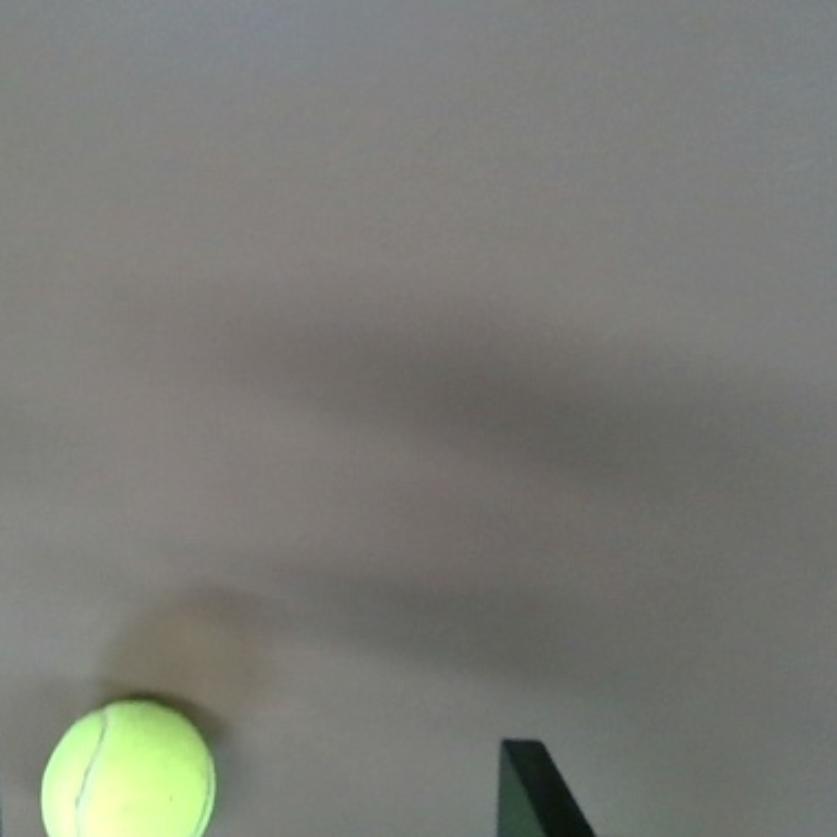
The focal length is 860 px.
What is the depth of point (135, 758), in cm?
32.9
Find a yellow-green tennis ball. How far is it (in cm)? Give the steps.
Pixel: (126, 780)
Edge pixels: (43, 792), (213, 792)
Size in pixels = 213 - 43 = 170 px
True size ≈ 6.7 cm
Depth = focal length × true size / size in pixels = 860 × 6.7 / 170 = 33.9 cm
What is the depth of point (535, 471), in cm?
31.3
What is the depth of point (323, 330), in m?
0.295
